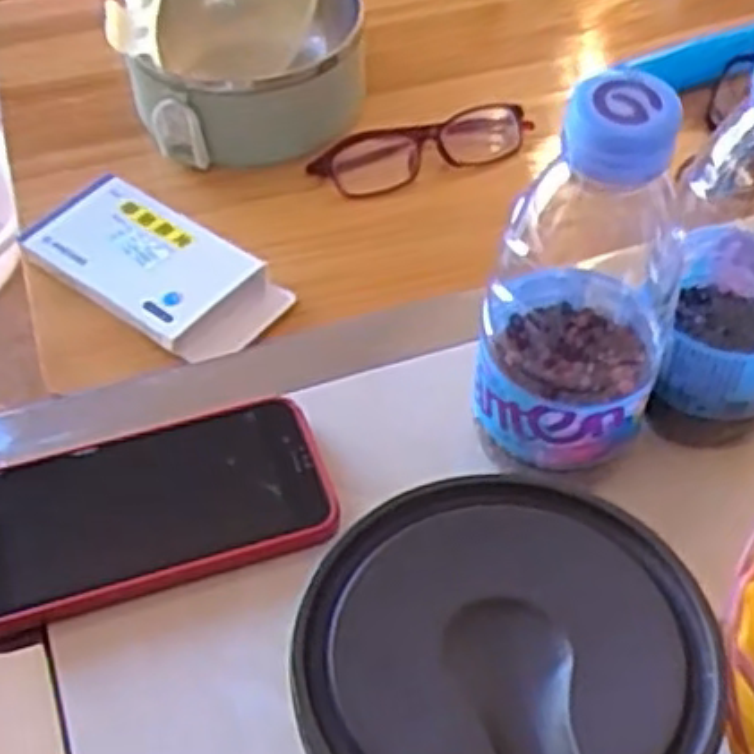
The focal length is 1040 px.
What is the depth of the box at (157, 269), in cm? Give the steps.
Opposite edges: (61, 205), (259, 336)
True size ≈ 12.8 cm
Size in pixels = √((259 − 61)² + (336 − 205)²) = 237 px
Distance from the camera = focal length × true size ÷ size in pixels = 1040 × 12.8 ÷ 237 = 56.2 cm
